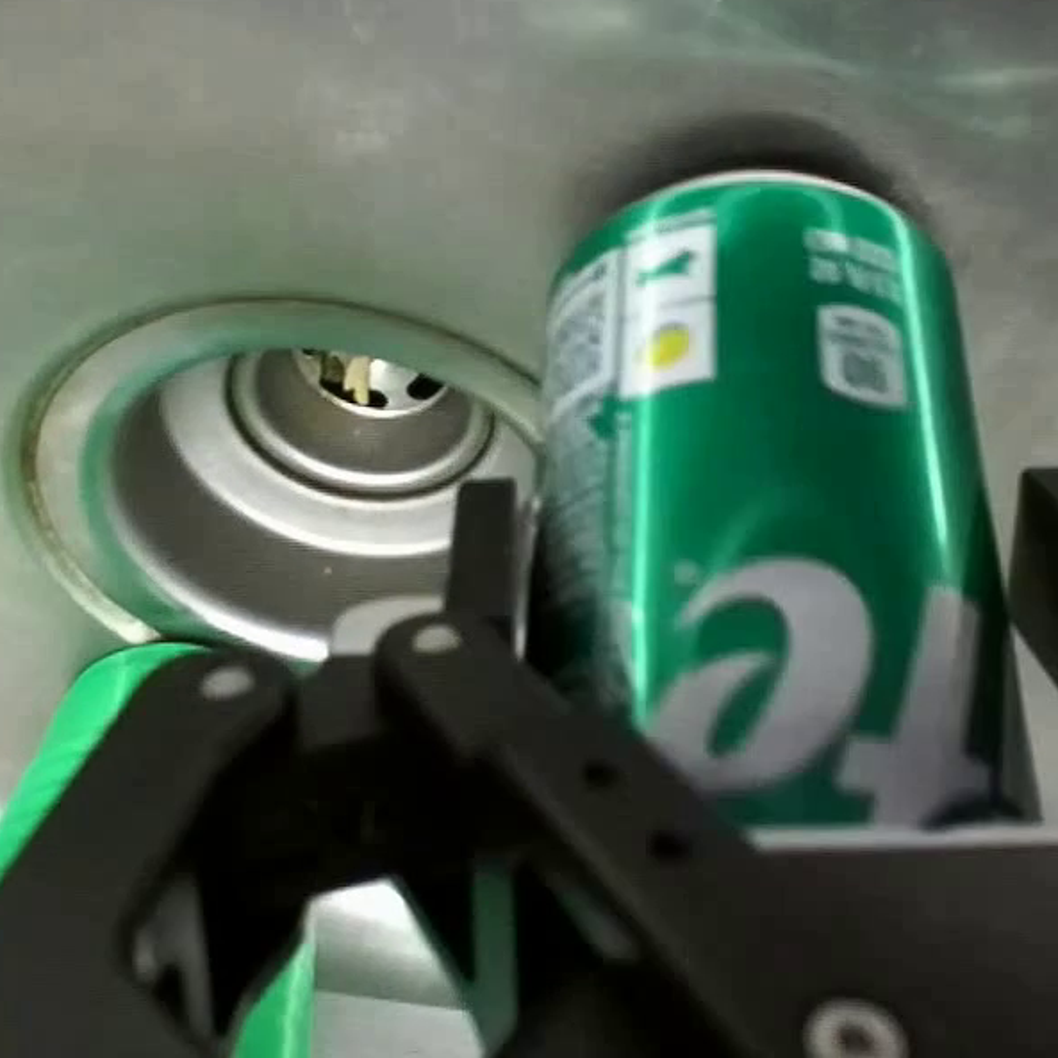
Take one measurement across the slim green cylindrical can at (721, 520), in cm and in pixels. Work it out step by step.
True size ≈ 5.2 cm
Opposite edges: (540, 550), (984, 478)
Apparent size = √((984 − 540)² + (550 − 478)²) = 450 px
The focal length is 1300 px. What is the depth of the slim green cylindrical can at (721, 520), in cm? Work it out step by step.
Distance from the camera = focal length × true size ÷ apparent size = 1300 × 5.2 ÷ 450 = 15.0 cm
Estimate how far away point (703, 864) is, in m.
0.083
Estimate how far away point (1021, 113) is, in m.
0.175
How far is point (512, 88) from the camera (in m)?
0.176
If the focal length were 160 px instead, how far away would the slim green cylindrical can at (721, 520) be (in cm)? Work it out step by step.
Distance from the camera = focal length × true size ÷ apparent size = 160 × 5.2 ÷ 450 = 1.8 cm
